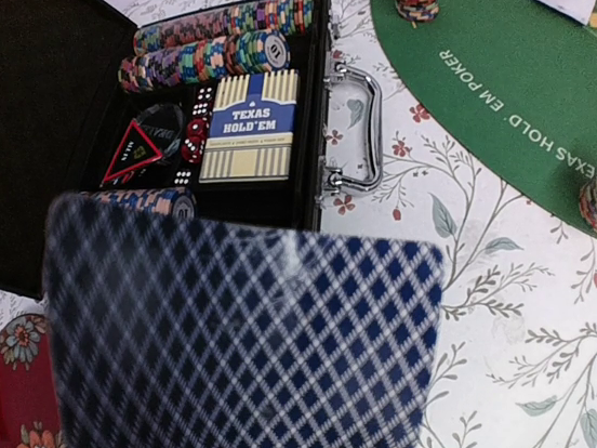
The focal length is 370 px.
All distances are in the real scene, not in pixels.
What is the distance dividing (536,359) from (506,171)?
0.411 ft

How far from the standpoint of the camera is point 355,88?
0.278m

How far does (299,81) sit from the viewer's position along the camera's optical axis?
0.844ft

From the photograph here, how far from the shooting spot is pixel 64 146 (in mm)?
272

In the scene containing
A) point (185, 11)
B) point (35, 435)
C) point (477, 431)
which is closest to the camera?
point (477, 431)

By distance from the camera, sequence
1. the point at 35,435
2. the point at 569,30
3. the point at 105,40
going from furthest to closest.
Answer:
the point at 105,40 > the point at 569,30 > the point at 35,435

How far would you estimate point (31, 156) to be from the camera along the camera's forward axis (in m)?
0.245

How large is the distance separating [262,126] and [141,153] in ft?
0.340

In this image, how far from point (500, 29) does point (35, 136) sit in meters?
0.414

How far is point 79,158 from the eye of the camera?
10.81 inches

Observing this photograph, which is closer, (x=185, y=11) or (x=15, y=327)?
(x=15, y=327)

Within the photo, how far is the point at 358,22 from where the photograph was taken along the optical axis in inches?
11.99

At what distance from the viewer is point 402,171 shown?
0.803 ft

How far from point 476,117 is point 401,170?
7.4cm

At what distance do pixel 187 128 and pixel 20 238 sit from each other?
16.3cm

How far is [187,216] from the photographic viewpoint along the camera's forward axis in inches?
9.69

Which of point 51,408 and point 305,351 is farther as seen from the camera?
point 51,408

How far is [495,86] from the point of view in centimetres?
24.9

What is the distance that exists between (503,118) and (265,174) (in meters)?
0.180

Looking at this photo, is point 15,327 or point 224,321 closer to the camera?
point 224,321

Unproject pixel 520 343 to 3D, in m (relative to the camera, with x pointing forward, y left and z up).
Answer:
(0.189, -0.136, -0.071)

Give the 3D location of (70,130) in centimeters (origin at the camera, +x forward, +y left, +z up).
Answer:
(27.7, 20.1, 8.5)

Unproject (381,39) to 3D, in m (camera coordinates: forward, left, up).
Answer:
(0.289, -0.073, 0.160)
